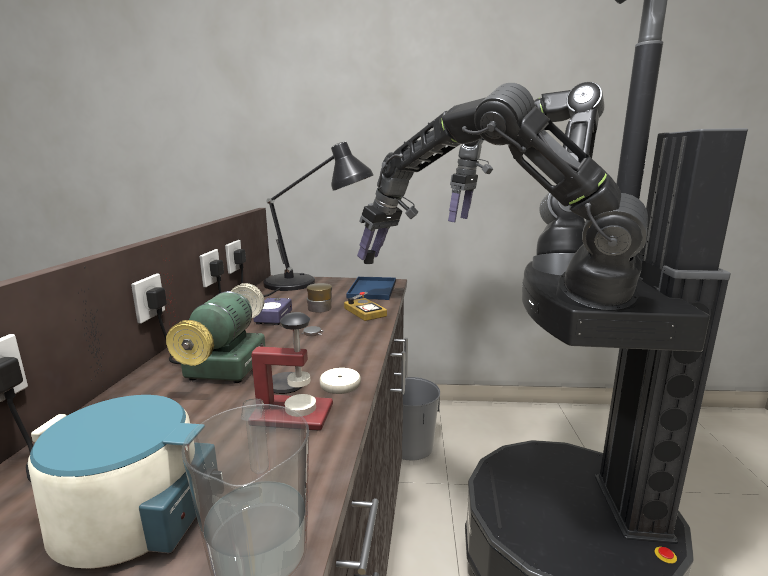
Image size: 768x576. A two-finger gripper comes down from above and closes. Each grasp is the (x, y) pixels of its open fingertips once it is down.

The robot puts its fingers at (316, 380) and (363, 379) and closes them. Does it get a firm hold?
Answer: Yes

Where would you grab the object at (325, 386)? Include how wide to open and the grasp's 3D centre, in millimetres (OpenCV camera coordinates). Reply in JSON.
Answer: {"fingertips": [[316, 384], [364, 382]], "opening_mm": 90, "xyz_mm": [-81, 178, 835]}

